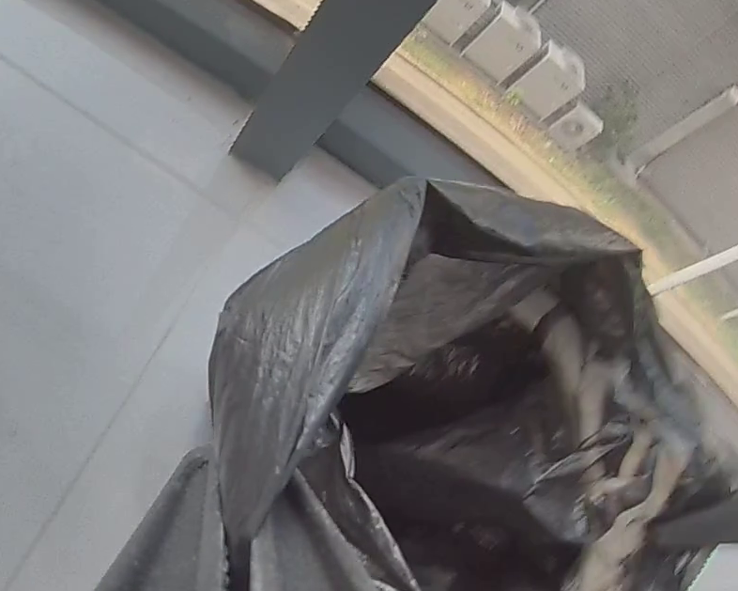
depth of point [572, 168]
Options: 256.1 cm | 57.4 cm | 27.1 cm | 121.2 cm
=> 57.4 cm
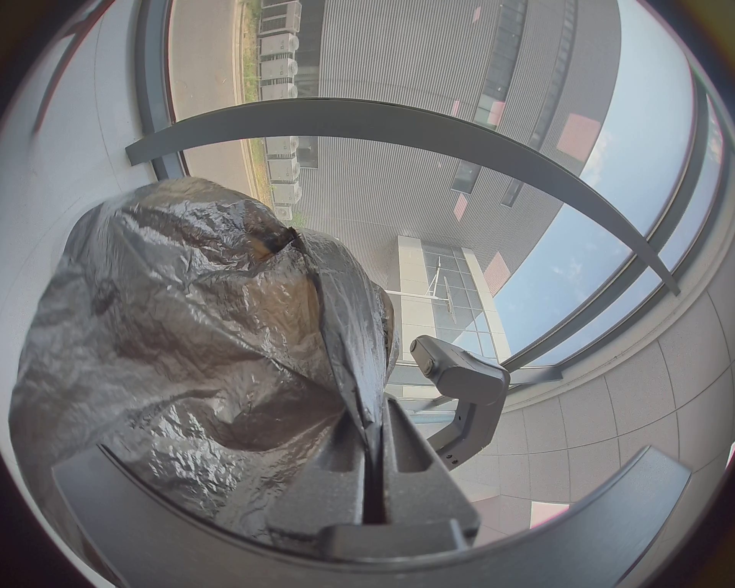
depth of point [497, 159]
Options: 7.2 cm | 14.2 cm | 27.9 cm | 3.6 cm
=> 27.9 cm
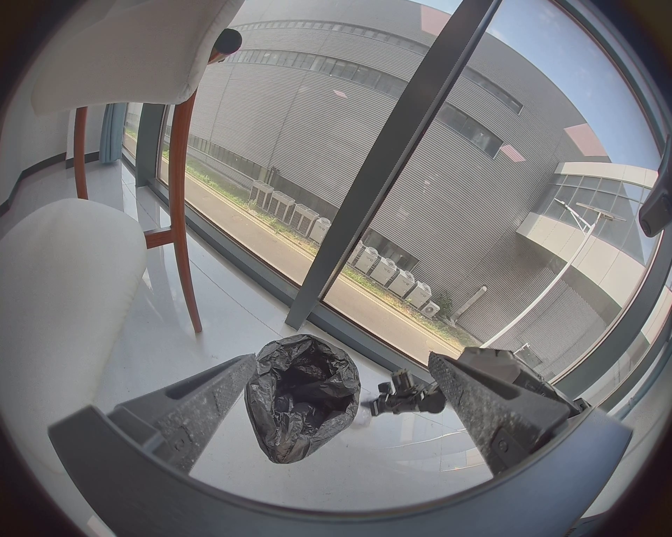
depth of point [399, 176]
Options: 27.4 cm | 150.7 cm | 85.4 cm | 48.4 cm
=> 48.4 cm
